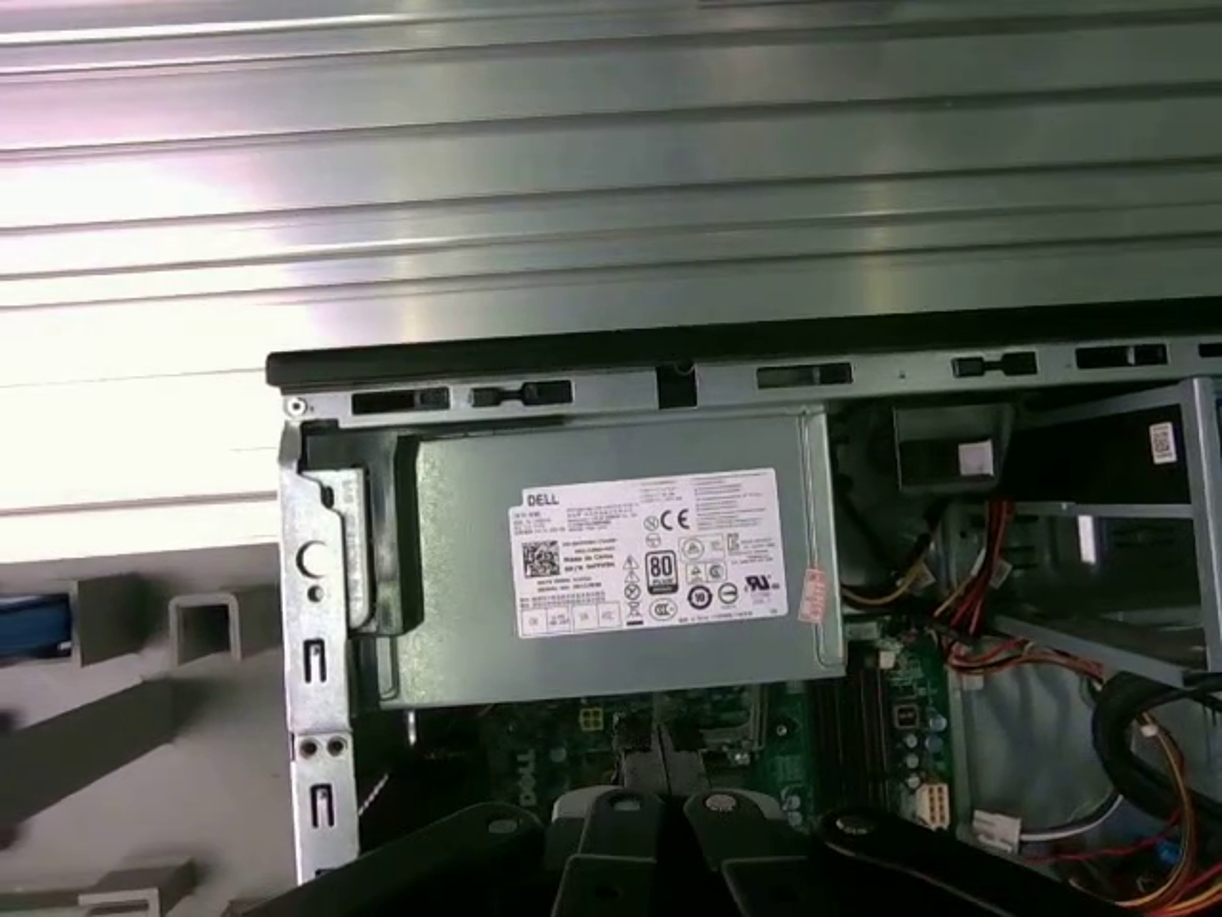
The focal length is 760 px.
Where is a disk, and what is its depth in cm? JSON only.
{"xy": [29, 623], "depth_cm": 30.5}
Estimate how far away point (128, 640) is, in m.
0.355
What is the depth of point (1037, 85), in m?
0.389
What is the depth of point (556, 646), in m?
0.215
